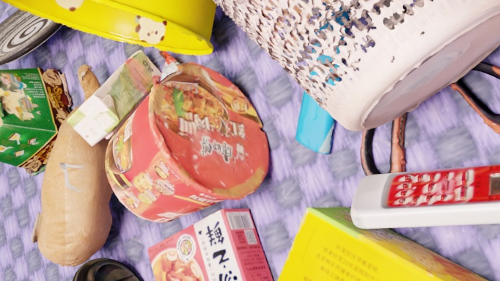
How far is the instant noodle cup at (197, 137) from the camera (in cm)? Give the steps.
Edges: (226, 77), (140, 217)
True size ≈ 15.9 cm
Apparent size = √((226 - 140)² + (217 - 77)²) = 164 px
Focal length ≈ 670 px
Distance from the camera = focal length · true size / apparent size = 670 · 15.9 / 164 = 65.0 cm
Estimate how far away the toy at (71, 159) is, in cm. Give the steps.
Edges: (90, 67), (55, 264)
True size ≈ 22.3 cm
Apparent size = √((90 - 55)² + (264 - 67)²) = 200 px
Distance from the camera = focal length · true size / apparent size = 670 · 22.3 / 200 = 74.7 cm
